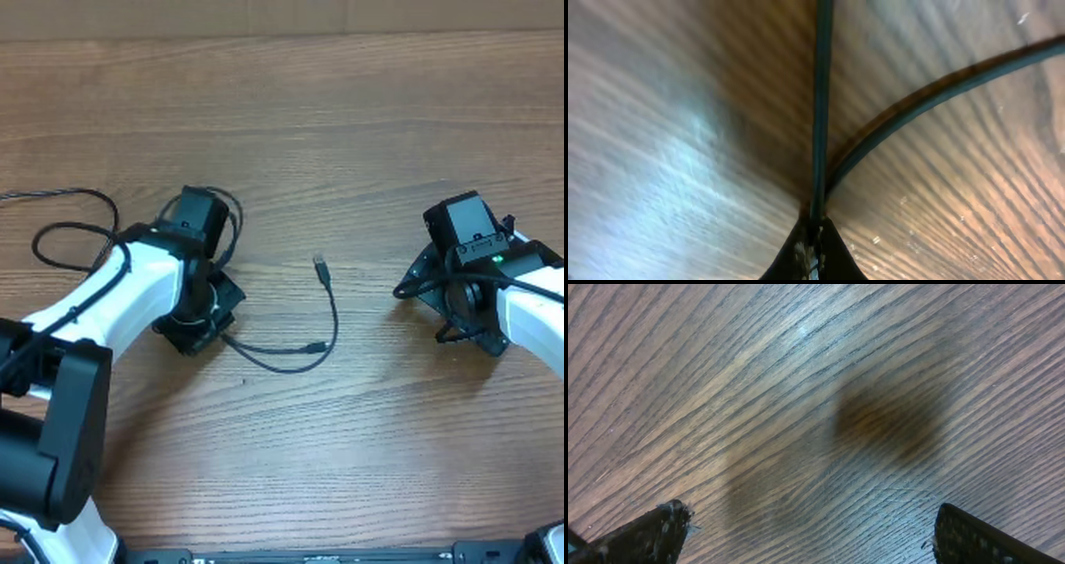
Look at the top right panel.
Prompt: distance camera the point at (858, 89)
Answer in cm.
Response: 7.2 centimeters

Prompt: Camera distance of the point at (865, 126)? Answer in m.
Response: 0.077 meters

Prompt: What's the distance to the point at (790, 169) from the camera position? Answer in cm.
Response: 8.3 centimeters

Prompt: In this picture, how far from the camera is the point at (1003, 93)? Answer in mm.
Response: 77 millimeters

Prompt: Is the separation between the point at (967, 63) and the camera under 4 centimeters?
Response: no

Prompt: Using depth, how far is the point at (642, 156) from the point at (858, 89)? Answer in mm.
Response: 67 millimeters

